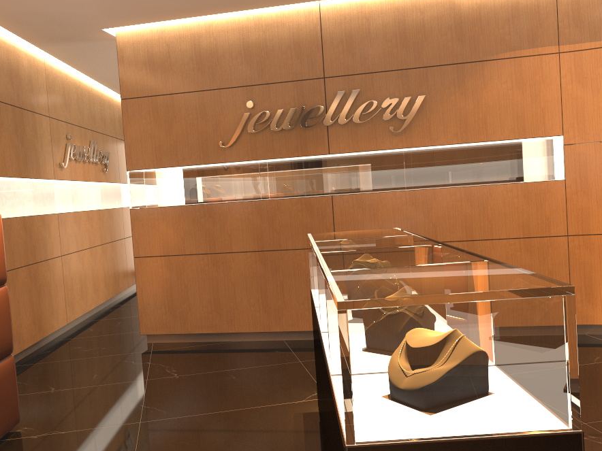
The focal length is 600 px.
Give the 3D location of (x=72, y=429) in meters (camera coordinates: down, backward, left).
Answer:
(1.39, -4.07, 1.55)

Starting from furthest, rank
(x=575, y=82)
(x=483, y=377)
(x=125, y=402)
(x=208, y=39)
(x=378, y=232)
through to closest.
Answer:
(x=208, y=39)
(x=575, y=82)
(x=125, y=402)
(x=378, y=232)
(x=483, y=377)

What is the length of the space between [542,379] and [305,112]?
4671mm

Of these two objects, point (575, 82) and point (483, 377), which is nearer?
point (483, 377)

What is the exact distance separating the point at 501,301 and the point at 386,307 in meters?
0.29

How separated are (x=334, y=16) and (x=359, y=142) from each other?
4.06 feet

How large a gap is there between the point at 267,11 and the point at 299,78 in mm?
737

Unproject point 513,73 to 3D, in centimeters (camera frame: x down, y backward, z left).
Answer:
(-140, -560, -195)

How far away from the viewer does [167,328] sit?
6336mm

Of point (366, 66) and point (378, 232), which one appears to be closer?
point (378, 232)

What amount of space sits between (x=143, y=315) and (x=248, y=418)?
8.70 feet

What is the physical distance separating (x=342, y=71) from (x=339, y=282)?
436cm

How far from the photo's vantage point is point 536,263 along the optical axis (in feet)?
18.6

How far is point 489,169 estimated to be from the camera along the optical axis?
570 centimetres

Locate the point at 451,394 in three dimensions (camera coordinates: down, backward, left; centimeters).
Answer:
(43, -155, -38)

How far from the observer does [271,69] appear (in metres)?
5.97

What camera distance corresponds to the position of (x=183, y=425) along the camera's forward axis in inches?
159

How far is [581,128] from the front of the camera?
5530 millimetres

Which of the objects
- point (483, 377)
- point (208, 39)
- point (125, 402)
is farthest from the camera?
point (208, 39)

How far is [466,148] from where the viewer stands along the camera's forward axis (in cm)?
572

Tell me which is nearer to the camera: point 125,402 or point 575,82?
point 125,402

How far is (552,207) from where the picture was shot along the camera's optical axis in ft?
18.4

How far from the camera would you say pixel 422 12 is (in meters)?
5.70
